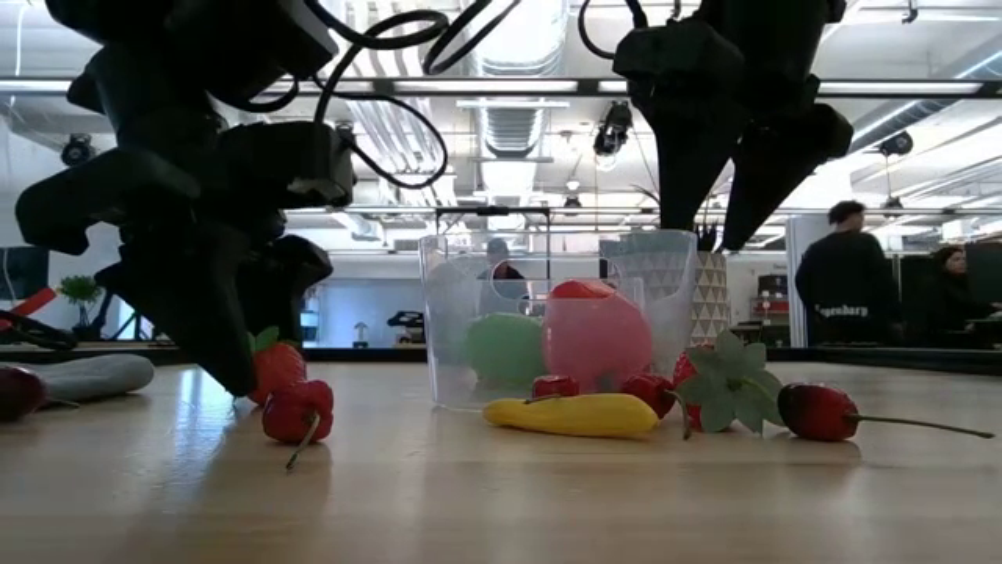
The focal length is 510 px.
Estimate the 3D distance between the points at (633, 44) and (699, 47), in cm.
3.8
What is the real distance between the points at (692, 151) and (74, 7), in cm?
35.9
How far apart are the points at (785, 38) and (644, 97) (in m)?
0.098
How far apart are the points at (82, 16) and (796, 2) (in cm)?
39.3
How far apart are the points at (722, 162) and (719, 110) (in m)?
0.033
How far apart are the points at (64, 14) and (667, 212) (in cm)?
35.8
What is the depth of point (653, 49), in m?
0.245
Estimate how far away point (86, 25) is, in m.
0.288
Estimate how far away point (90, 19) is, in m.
0.287
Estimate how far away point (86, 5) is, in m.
0.288
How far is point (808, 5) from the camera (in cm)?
26.8
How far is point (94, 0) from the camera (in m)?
0.287
